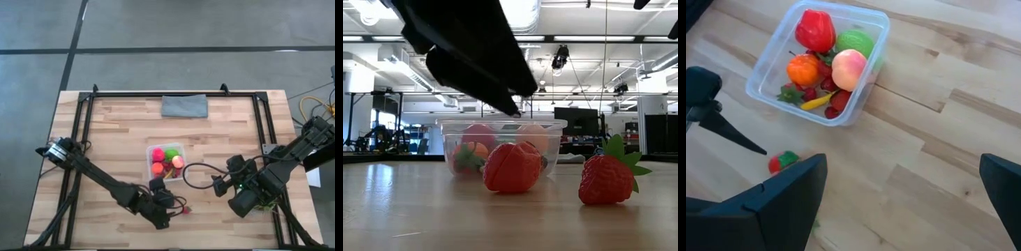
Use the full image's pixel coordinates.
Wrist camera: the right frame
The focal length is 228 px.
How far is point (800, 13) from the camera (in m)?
0.34
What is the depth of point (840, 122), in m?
0.26
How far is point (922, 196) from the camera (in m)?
0.28
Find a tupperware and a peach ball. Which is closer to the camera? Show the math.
Tupperware: at (764, 88), depth ≈ 33.2 cm
Peach ball: at (848, 68), depth ≈ 28.7 cm
Comparison: 28.7 < 33.2
Closer to the camera: peach ball
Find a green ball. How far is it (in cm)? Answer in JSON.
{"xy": [856, 42], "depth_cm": 32.2}
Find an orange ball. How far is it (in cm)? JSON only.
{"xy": [803, 69], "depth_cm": 33.4}
